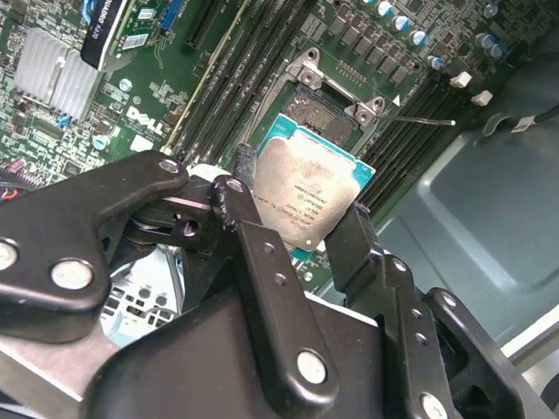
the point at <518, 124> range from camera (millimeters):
220
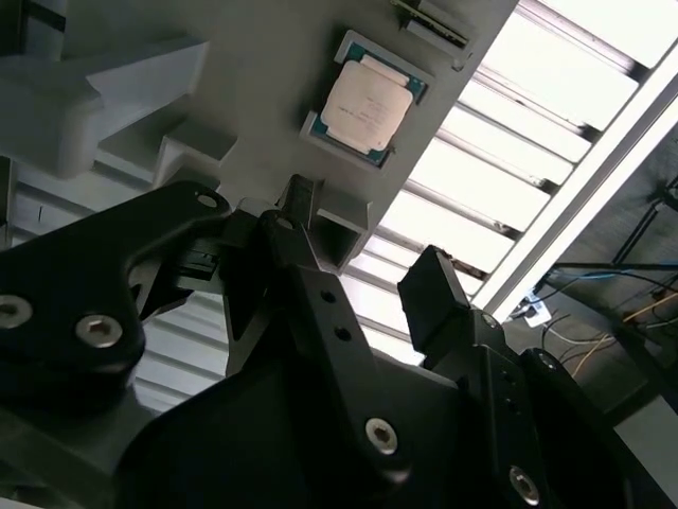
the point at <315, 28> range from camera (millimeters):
230
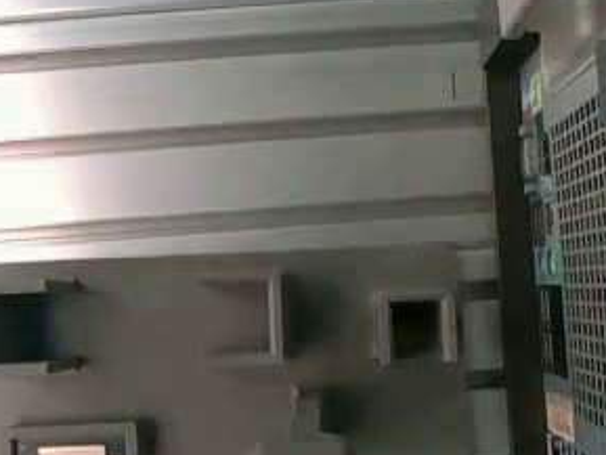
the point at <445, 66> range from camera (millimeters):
377
